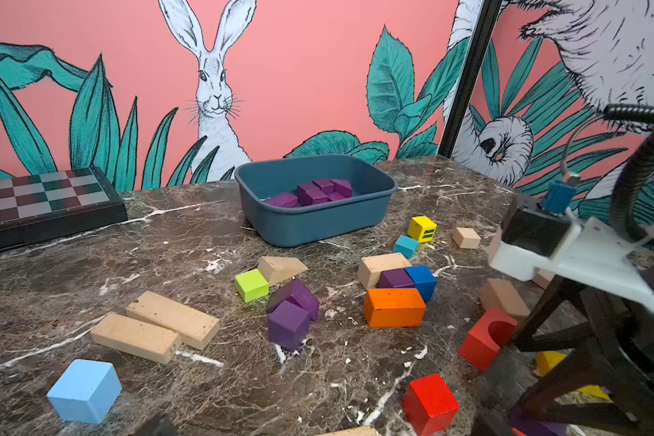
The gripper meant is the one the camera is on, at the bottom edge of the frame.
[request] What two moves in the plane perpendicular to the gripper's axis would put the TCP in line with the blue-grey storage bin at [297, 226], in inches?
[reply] Left 1.3 inches, down 2.5 inches.
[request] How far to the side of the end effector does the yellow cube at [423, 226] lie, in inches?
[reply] Right 6.1 inches.
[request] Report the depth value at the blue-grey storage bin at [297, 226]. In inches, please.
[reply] Approx. 16.1 inches.
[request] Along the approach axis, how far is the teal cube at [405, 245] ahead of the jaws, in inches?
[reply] Approx. 13.2 inches.
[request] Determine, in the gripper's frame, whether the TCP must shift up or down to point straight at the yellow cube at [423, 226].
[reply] Down.
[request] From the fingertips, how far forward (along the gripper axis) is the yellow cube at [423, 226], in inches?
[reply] Approx. 14.5 inches.
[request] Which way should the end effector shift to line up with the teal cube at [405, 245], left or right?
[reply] Right.
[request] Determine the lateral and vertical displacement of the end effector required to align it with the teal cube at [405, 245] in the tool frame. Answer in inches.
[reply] Right 4.8 inches, down 3.9 inches.
